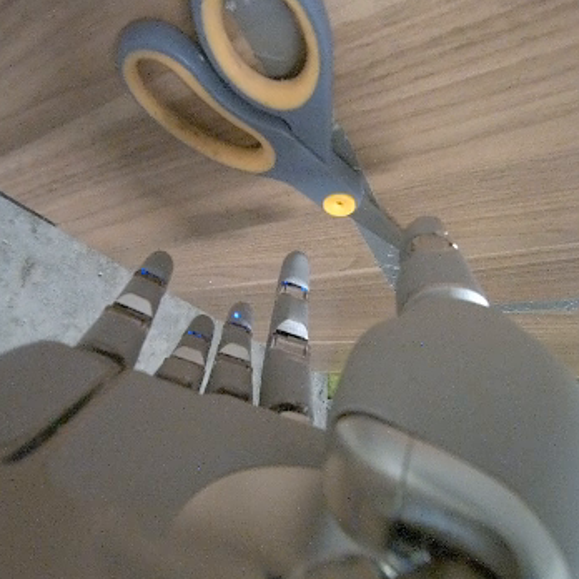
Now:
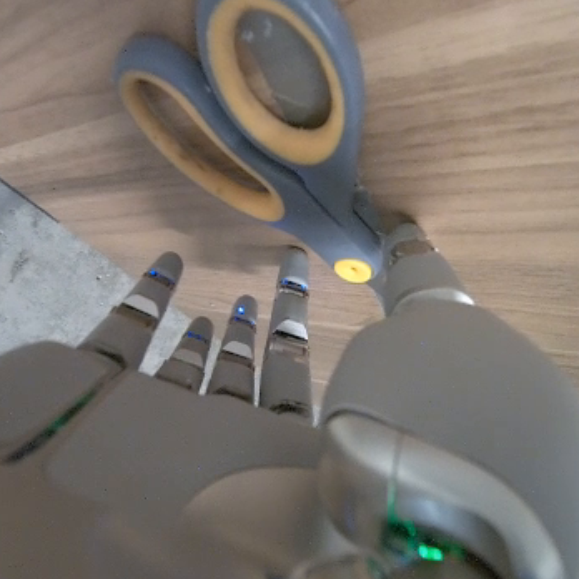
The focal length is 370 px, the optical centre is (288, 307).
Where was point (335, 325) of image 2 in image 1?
[326, 274]
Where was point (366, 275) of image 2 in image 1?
[351, 208]
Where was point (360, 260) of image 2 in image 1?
[344, 193]
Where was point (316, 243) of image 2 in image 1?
[305, 185]
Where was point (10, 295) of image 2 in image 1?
[24, 299]
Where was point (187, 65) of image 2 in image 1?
[182, 39]
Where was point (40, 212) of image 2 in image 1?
[38, 218]
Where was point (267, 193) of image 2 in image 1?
[258, 147]
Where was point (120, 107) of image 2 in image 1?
[120, 90]
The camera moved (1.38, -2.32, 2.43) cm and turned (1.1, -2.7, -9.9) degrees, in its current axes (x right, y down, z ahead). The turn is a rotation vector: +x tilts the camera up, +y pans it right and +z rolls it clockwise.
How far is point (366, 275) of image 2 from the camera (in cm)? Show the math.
Same point in image 1: (351, 208)
Lens distortion: small, but non-square pixels can throw off triangulation
Estimated depth ≈ 16.1 cm
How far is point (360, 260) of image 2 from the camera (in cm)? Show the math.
Same point in image 1: (344, 193)
Lens distortion: small, but non-square pixels can throw off triangulation
Estimated depth ≈ 15.5 cm
